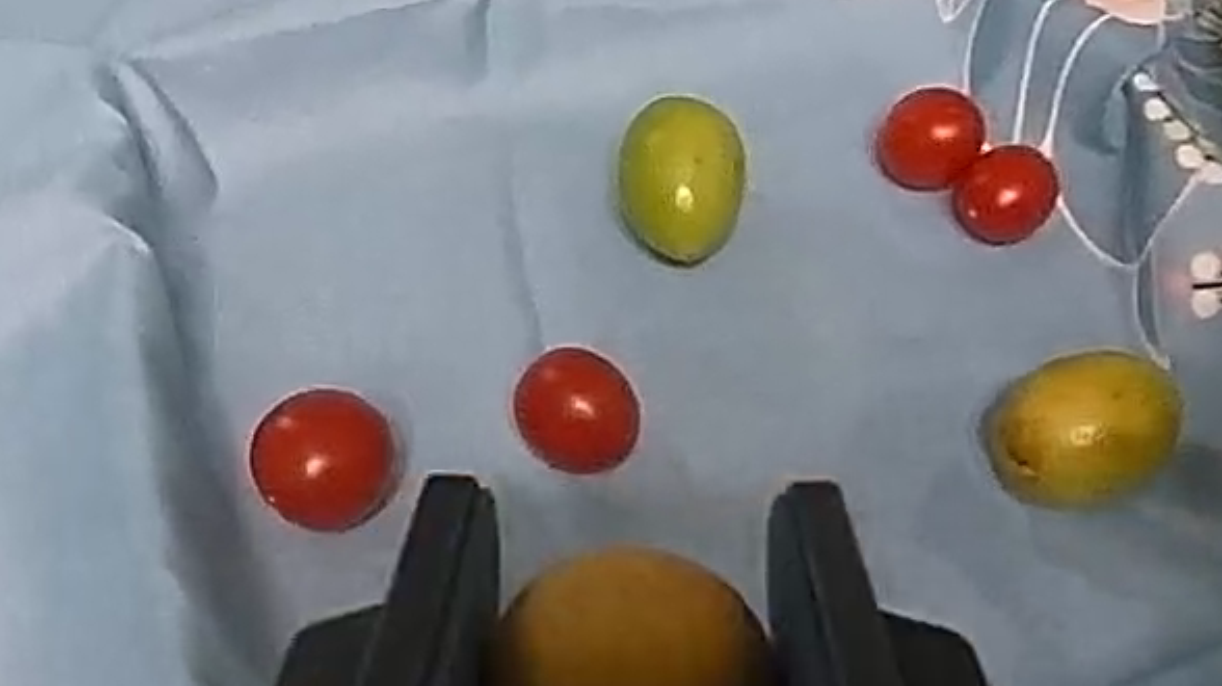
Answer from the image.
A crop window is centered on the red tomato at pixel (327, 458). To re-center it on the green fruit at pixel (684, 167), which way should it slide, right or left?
Right.
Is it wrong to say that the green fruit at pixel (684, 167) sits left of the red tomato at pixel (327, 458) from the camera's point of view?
Yes.
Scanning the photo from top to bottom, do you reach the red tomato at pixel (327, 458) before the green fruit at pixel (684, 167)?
No.
